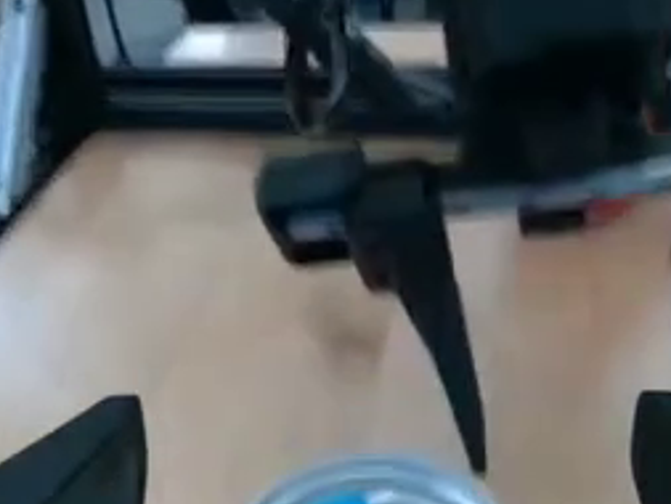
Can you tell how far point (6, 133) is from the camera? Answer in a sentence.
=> Point (6, 133) is at a depth of 20.7 inches.
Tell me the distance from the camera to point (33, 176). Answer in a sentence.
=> The camera is separated from point (33, 176) by 21.1 inches.
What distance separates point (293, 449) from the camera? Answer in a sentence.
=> The depth of point (293, 449) is 13.2 inches.
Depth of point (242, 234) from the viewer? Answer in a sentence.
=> Seen from the camera, point (242, 234) lies at a depth of 18.4 inches.
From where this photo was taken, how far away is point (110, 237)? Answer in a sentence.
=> The picture puts point (110, 237) at a depth of 18.7 inches.
